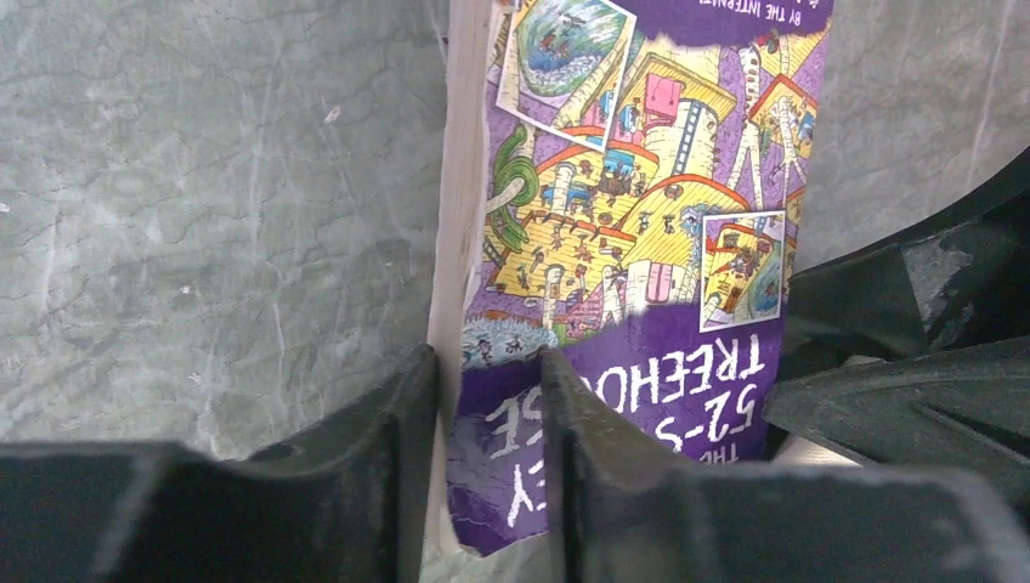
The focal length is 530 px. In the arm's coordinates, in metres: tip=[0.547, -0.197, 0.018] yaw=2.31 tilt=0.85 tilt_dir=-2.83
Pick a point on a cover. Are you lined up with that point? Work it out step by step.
Cover: at (652, 103)
Where the gripper would land, going straight down: (492, 356)
Offset right in the image ≈ 0.041 m
Offset up in the image ≈ 0.071 m
Image right, in the arm's axes = (cos(yaw), sin(yaw)) = (cos(2.31), sin(2.31)) = (-0.674, 0.739)
Image up, in the arm's axes = (-sin(yaw), cos(yaw)) = (-0.739, -0.674)
Move = offset right × image right + offset up × image up = 0.041 × (-0.674, 0.739) + 0.071 × (-0.739, -0.674) = (-0.080, -0.018) m
New position = tip + move = (0.547, -0.197) + (-0.080, -0.018) = (0.467, -0.215) m
Length of the move = √((-0.080)² + (-0.018)²) = 0.082 m
Lined up (within 0.02 m)? 0.082 ≥ 0.02, so no
